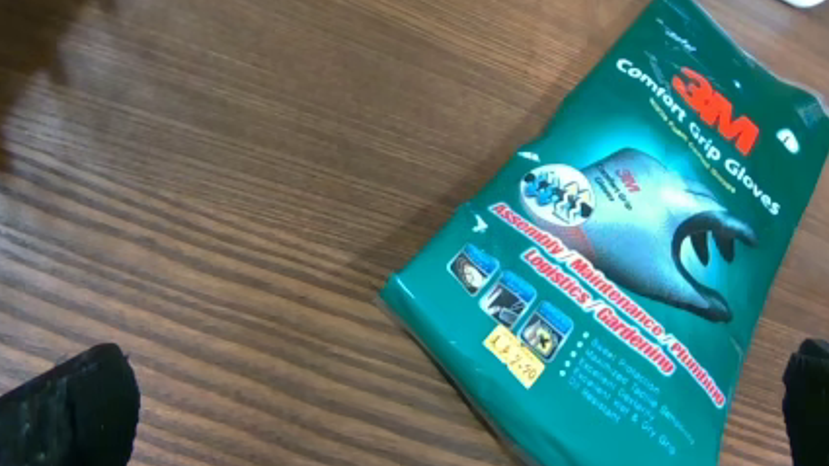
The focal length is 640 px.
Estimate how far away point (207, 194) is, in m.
0.23
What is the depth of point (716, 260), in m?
0.29
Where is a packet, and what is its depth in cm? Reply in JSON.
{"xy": [576, 297], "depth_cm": 23.5}
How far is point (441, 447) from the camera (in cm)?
21.9
